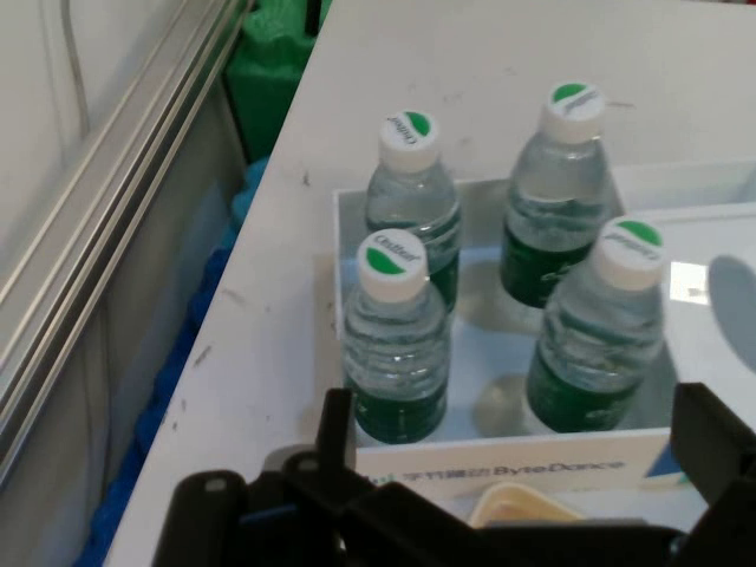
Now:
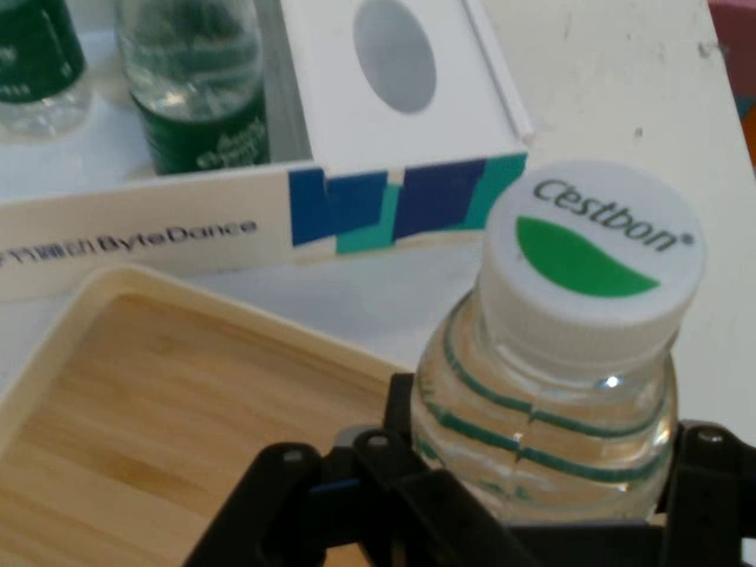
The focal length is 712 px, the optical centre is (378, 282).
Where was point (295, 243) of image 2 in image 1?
[648, 476]
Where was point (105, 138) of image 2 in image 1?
[465, 353]
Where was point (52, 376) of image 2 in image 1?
out of view
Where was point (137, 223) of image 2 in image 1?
[530, 461]
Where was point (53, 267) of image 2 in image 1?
[453, 482]
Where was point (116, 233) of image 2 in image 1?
[511, 465]
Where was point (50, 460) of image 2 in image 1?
out of view
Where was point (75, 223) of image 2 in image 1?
[485, 459]
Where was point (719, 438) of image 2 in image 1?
out of view
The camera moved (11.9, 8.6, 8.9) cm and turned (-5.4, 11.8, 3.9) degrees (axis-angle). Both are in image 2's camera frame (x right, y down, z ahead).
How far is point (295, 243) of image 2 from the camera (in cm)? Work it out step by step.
In image 1: (648, 476)
Lens distortion: small
With the camera's turn undone = (648, 476) rotated by (5.4, -11.8, -3.9) degrees = (496, 384)
Disparity in x = 496 - 295 = 201 px
Pixels from centre = 496 - 378 = 118 px
Depth = (focal length × move right - pixels from centre × move ahead) / disparity = (712 × 11.9 - 118 × 8.9) / 201 = (8472.8 - 1050.2) / 201 = 7422.6 / 201 = 36.9 cm
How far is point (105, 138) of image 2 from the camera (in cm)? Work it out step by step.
In image 1: (465, 353)
Lens distortion: small
With the camera's turn undone = (465, 353) rotated by (5.4, -11.8, -3.9) degrees = (320, 284)
Disparity in x = 320 - 105 = 215 px
Pixels from centre = 320 - 378 = -58 px
Depth = (focal length × move right - pixels from centre × move ahead) / disparity = (712 × 11.9 - (-58) × 8.9) / 215 = (8472.8 - (-516.2)) / 215 = 8989 / 215 = 41.8 cm
